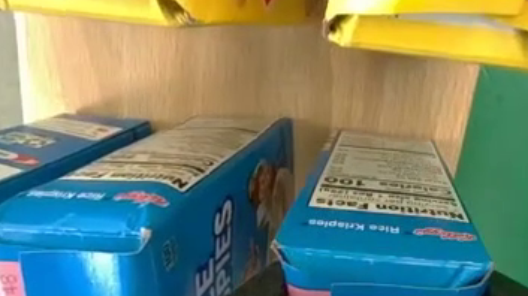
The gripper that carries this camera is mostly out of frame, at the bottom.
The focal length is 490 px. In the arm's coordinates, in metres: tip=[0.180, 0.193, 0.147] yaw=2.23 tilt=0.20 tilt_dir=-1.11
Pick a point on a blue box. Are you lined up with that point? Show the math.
Blue box: at (376, 268)
Where the gripper would land: (378, 281)
Gap right in the image ≈ 0.002 m
Gap up in the image ≈ 0.012 m
Image right, in the arm's axes = (cos(yaw), sin(yaw)) = (cos(2.23), sin(2.23)) = (-0.612, 0.790)
Image up, in the arm's axes = (-sin(yaw), cos(yaw)) = (-0.790, -0.612)
Move = gap right * image right + gap up * image up = 0.002 * (-0.612, 0.790) + 0.012 * (-0.790, -0.612) = (-0.011, -0.006) m
Target = tip + move = (0.180, 0.193) + (-0.011, -0.006) = (0.169, 0.187) m
Length of the move = sqrt((-0.011)^2 + (-0.006)^2) = 0.013 m
Lined up (within 0.02 m)? 0.013 < 0.02, so yes
